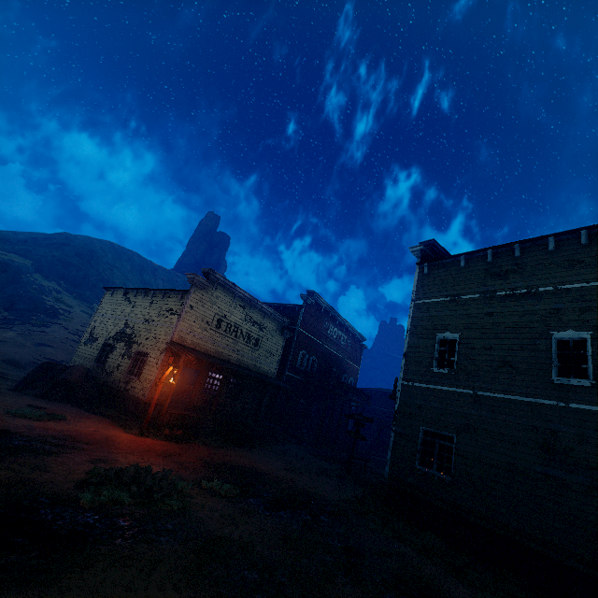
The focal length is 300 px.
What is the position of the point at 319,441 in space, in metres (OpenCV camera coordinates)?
(1.66, 11.79, 24.73)

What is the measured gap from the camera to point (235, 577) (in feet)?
16.3

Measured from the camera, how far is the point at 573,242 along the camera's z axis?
10.7 m

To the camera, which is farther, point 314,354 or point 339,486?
point 314,354

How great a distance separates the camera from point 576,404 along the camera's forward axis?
29.6ft

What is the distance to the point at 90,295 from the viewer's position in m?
47.8

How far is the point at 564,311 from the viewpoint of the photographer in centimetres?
1013

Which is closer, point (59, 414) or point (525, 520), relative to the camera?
point (525, 520)

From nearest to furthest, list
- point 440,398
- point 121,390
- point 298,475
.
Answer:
point 440,398, point 298,475, point 121,390

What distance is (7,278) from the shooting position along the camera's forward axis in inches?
1467

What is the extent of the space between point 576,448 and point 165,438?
14.6 metres

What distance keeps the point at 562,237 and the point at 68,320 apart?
1721 inches

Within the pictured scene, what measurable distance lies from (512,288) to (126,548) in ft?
45.4

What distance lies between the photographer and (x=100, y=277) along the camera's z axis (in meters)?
54.0

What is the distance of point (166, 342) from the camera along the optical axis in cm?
1599

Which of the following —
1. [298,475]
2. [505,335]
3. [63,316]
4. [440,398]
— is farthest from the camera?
[63,316]

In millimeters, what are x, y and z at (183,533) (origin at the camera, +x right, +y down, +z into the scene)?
(-2225, 4531, 5766)

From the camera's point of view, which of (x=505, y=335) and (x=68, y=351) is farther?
(x=68, y=351)

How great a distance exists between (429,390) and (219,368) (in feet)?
34.2

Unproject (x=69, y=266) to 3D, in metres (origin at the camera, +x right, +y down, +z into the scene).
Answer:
(-38.72, -5.44, 50.47)

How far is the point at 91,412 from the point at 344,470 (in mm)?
13880

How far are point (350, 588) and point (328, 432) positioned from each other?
2159 centimetres

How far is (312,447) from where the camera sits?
23.9 metres
